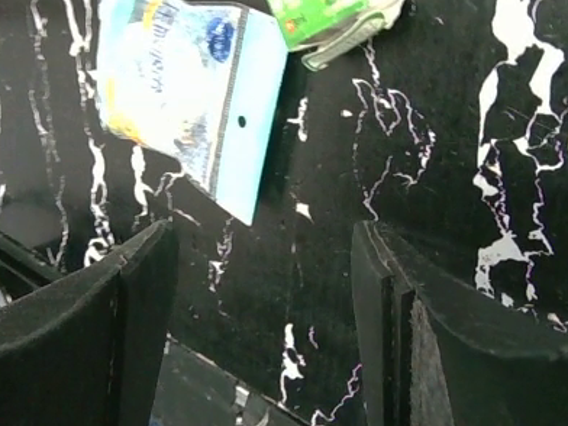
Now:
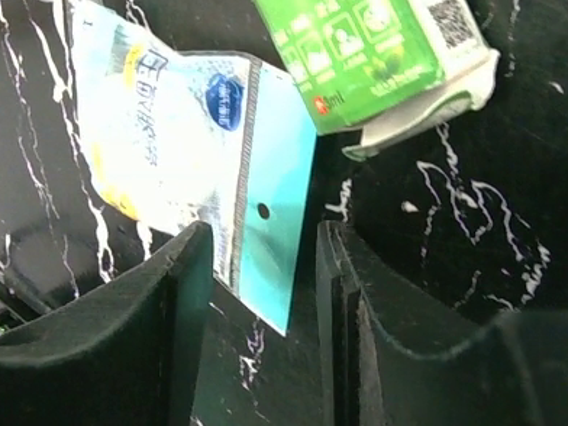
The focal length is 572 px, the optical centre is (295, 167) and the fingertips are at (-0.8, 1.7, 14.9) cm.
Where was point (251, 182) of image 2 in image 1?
[233, 101]
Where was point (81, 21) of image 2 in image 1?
out of view
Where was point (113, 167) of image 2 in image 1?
[123, 97]
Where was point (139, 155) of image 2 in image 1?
[147, 86]
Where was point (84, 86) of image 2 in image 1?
[107, 34]
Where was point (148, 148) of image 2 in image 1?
[155, 79]
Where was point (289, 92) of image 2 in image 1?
[268, 28]
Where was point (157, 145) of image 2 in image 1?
[163, 75]
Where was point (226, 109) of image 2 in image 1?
[220, 45]
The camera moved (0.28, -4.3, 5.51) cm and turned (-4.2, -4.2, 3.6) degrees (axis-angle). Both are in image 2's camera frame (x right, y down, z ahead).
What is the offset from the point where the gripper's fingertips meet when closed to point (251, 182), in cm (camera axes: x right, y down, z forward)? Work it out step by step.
Same point in image 1: (233, 101)
Lens distortion: small
Without the rotation = (233, 101) rotated by (4.2, 4.2, -3.6) degrees = (269, 61)
Parallax in y = 61 − 182 = -121 px
Pixels from centre = 61 − 167 = -106 px
Depth = (focal length × move down − pixels from centre × move ahead) / parallax = (572 × (-4.3) − (-106) × 5.51) / (-121) = (-2459.6 − (-584.06)) / (-121) = -1875.54 / (-121) = 15.5 cm
Right of the camera = (x − centre x) × depth / focal length = (251 − 295) × 15.5 / 572 = -1.2 cm
Down from the camera = (y − centre y) × depth / focal length = (182 − 167) × 15.5 / 572 = 0.4 cm
Offset = (right, down, depth) − fingertips = (-1.2, 0.4, 15.5) − (-0.8, 1.7, 14.9) = (-0.4, -1.3, 0.6) cm
Between the fingers? maybe
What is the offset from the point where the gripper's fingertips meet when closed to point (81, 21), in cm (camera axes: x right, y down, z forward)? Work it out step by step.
Same point in image 1: out of view, so can't triangulate
Depth by eye ≈ 17.8 cm
Right of the camera = (x − centre x) × depth / focal length = (81 − 295) × 17.8 / 572 = -6.7 cm
Down from the camera = (y − centre y) × depth / focal length = (21 − 167) × 17.8 / 572 = -4.5 cm
Offset = (right, down, depth) − fingertips = (-6.7, -4.5, 17.8) − (-0.8, 1.7, 14.9) = (-5.9, -6.2, 2.9) cm
Between the fingers? no
